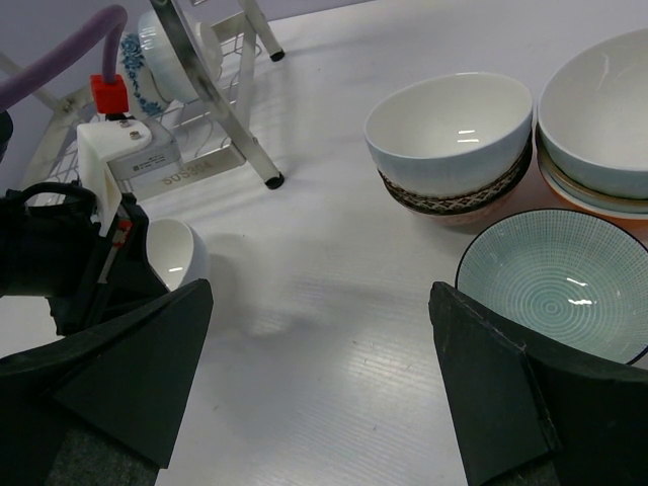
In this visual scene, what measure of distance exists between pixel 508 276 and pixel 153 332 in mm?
246

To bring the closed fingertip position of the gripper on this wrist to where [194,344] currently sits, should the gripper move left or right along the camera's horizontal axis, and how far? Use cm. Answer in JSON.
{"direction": "left", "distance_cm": 4.1}

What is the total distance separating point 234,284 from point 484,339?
0.347 m

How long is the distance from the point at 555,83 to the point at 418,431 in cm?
25.6

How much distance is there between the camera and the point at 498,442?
8.6cm

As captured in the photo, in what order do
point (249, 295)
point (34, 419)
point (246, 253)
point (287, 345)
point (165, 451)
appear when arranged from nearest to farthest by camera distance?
point (34, 419) → point (165, 451) → point (287, 345) → point (249, 295) → point (246, 253)

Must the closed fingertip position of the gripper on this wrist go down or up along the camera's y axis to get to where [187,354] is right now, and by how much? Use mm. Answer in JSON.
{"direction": "down", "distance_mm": 18}

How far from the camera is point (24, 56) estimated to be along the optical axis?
0.710m

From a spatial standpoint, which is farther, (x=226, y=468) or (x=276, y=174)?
(x=276, y=174)

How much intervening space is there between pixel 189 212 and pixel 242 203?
3.11 inches

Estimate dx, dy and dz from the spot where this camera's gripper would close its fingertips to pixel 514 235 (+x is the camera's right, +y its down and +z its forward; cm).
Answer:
(13.1, -2.3, 12.4)

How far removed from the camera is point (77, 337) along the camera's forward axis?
3.62 inches

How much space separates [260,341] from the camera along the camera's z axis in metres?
0.365

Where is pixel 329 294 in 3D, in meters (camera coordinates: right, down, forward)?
(-0.002, 0.048, 0.364)

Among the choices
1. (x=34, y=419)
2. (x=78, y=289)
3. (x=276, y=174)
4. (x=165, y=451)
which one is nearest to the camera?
(x=34, y=419)

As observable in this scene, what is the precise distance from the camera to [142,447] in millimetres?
98

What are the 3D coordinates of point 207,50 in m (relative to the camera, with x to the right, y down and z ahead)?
(-0.160, -0.246, 0.507)

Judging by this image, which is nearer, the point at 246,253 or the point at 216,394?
the point at 216,394

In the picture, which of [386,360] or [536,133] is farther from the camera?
[386,360]

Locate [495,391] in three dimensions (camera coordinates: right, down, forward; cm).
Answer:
(3.6, 3.3, 8.8)

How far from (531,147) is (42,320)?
1.920 feet

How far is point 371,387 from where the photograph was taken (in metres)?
0.307

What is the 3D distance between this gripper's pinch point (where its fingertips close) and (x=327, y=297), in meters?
0.215

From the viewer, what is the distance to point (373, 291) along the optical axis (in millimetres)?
348

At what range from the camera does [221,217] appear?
0.474m

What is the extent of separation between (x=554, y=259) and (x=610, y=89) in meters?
0.119

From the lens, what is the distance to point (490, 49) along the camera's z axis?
443 mm
